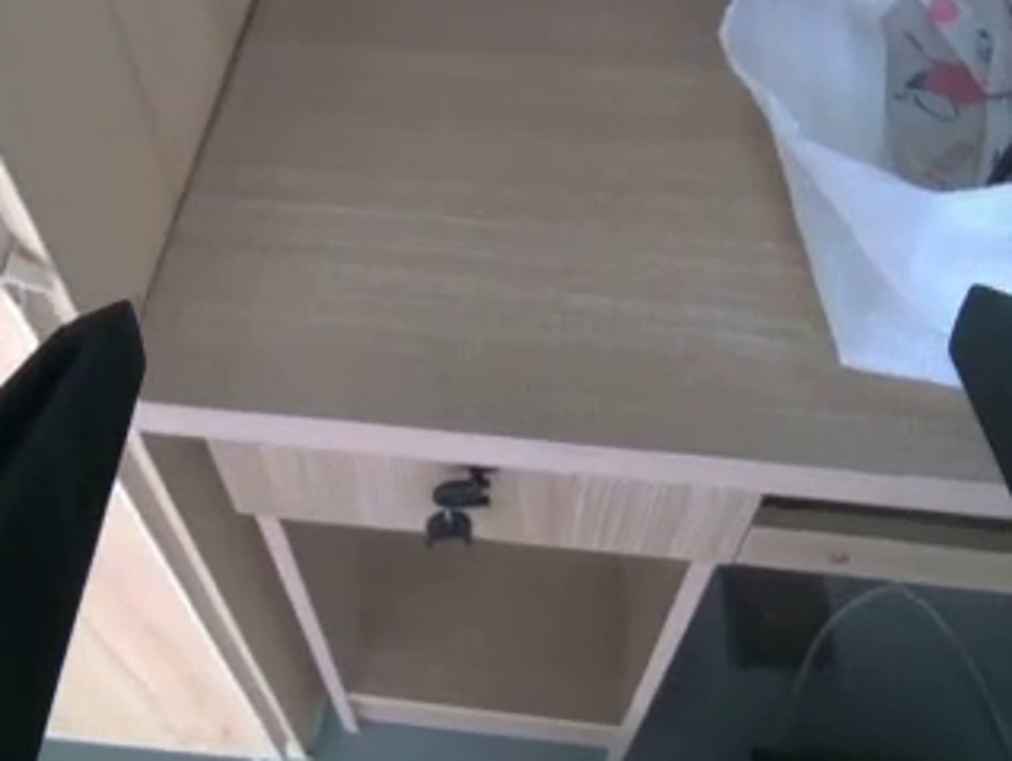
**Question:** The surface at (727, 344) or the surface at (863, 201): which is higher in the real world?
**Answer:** The surface at (863, 201).

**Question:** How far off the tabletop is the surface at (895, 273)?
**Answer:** Around 2.3 inches.

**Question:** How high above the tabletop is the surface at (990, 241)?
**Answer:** Around 3.5 inches.

